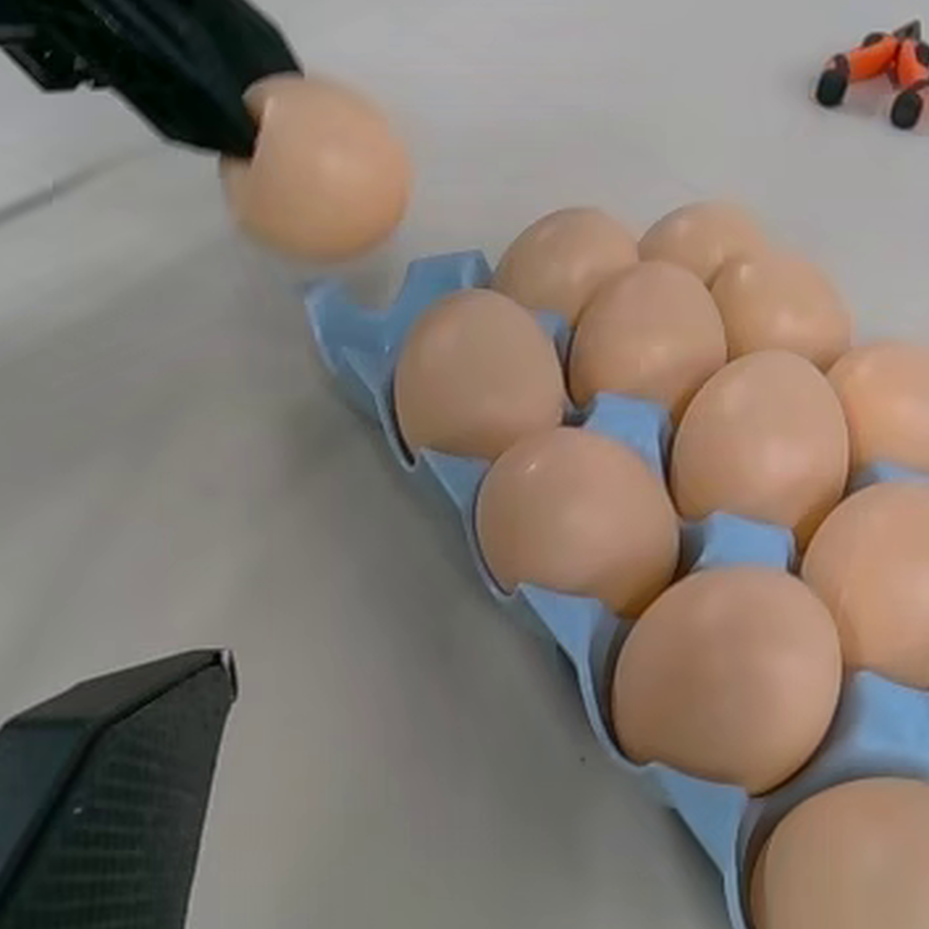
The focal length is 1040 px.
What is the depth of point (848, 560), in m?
0.209
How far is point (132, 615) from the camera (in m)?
0.226
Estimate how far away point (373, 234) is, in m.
0.263
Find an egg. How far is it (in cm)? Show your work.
Location: (728, 670)
Endpoints: (624, 644), (835, 699)
Size in the image = sqrt((835 - 624)**2 + (699 - 644)**2) = 218 px
Real size ~ 3.9 cm
Distance = focal length * real size / size in the image = 1040 * 3.9 / 218 = 18.6 cm
